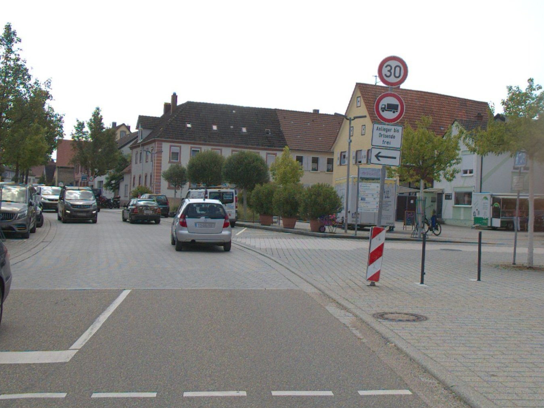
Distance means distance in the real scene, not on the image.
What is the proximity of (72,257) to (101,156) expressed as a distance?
5245 centimetres

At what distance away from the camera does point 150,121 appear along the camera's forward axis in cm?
7691

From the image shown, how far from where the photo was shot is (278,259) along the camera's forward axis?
17573mm

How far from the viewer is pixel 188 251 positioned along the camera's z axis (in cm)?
2022

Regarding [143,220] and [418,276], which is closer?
[418,276]

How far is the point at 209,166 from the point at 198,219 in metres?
27.2

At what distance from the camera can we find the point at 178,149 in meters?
69.9

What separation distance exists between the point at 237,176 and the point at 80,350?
34.1m

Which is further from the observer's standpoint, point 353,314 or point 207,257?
point 207,257

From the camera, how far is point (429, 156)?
29118 mm

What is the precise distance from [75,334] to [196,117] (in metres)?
66.6

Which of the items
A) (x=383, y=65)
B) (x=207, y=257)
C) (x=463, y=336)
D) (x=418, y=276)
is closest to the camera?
(x=463, y=336)

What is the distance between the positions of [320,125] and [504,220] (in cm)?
3609

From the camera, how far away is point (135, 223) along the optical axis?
37459mm

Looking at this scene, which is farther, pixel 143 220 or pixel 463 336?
pixel 143 220

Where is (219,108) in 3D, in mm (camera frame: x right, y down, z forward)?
(-5996, -10456, 74665)

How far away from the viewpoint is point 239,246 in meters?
22.2

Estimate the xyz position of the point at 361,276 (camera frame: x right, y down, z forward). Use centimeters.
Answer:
(195, 149, 1400)

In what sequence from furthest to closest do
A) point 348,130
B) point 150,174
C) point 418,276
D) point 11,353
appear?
point 150,174, point 348,130, point 418,276, point 11,353

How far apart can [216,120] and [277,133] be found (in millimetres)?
7104

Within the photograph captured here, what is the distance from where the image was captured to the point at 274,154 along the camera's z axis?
73.0 metres

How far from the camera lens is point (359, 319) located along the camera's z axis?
28.3 feet

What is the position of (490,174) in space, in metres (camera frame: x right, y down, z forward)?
(16.71, -2.18, 49.42)
